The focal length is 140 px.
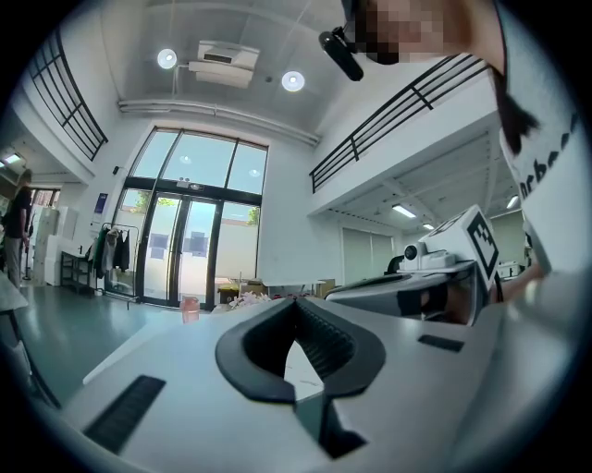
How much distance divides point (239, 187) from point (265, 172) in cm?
77.3

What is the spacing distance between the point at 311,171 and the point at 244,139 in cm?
209.1

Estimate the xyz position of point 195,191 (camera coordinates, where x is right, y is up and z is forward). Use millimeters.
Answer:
(-2169, 900, 2640)

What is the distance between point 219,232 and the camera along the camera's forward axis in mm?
2802

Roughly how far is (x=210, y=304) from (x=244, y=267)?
3.469 ft

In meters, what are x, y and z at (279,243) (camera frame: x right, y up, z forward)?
(-0.317, -0.243, 3.053)

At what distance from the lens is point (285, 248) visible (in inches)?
121.24

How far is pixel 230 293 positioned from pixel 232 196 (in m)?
2.09

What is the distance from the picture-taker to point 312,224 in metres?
3.49

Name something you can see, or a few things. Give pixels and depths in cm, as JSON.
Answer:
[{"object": "pink cup", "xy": [189, 307], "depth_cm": 46.3}, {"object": "flowers", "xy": [248, 298], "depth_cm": 60.2}]

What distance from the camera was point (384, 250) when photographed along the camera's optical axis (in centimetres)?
481.1

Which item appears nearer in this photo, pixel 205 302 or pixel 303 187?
pixel 205 302

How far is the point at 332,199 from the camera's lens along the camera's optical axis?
2.68 m

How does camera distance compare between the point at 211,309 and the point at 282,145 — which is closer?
the point at 211,309

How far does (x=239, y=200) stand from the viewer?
3058 millimetres

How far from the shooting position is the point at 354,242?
4129 mm

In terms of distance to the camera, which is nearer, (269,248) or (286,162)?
(269,248)

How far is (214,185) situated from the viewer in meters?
2.88
